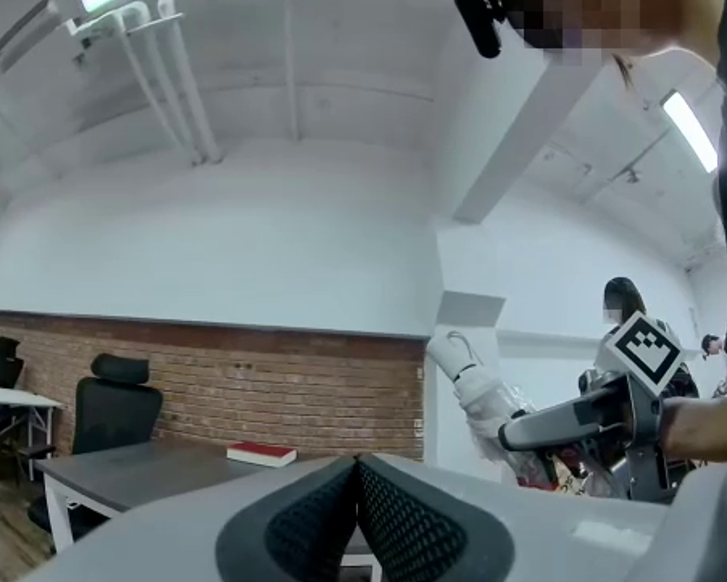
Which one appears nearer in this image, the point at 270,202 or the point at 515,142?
the point at 515,142

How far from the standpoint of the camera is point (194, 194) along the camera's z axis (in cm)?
169.7

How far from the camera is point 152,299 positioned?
1.318 m

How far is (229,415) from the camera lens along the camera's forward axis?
1220 millimetres

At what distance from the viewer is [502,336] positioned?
5.052ft

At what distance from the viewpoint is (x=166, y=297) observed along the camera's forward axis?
1.336 meters

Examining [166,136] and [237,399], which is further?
[166,136]

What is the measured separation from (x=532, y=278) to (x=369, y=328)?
4.433ft

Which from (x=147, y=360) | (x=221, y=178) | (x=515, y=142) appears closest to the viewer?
(x=515, y=142)

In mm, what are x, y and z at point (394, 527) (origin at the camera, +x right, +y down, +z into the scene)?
(12, 86, 64)

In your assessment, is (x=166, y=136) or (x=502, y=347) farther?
(x=166, y=136)

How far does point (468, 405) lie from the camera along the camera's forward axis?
0.716 ft

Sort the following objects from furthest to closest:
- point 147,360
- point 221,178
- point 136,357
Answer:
point 221,178
point 136,357
point 147,360

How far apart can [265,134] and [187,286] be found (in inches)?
62.21

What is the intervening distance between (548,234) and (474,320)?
1.336 meters

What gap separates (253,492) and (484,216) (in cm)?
178.9

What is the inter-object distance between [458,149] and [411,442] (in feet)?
6.284

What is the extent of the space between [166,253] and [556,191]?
3736mm

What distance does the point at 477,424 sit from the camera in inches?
8.16

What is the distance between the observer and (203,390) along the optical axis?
1.256 meters

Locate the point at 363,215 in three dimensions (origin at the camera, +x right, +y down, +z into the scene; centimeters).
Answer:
(0.1, -54.8, 174.5)

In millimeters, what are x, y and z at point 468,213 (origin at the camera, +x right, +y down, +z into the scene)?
(684, -523, 1534)

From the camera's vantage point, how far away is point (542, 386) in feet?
5.046
